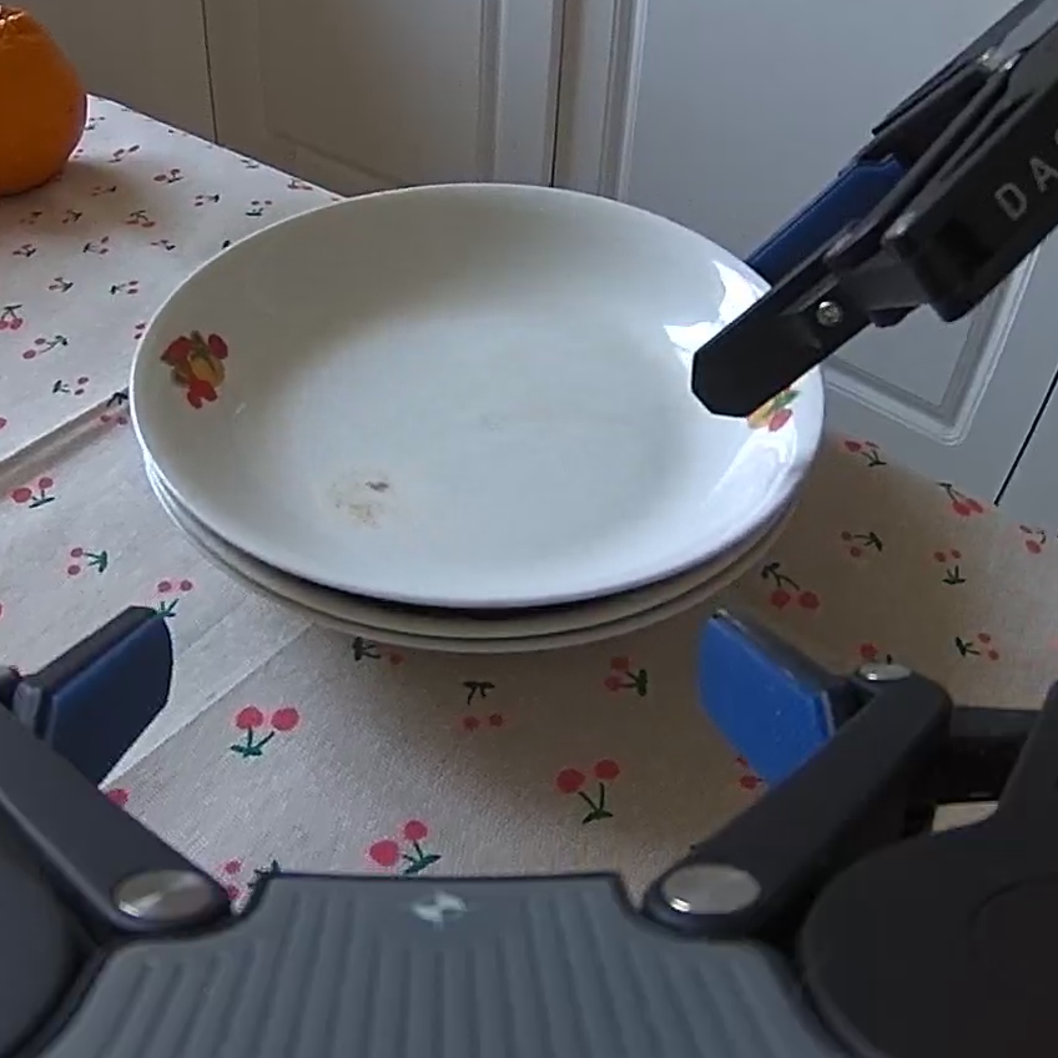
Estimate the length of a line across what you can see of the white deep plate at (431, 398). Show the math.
Real size ≈ 17.7 cm
Edge pixels: (131, 396), (821, 396)
Size in pixels = 821 − 131 = 690 px
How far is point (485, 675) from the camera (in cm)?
21.5
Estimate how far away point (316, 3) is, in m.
1.13
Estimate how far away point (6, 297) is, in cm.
34.7
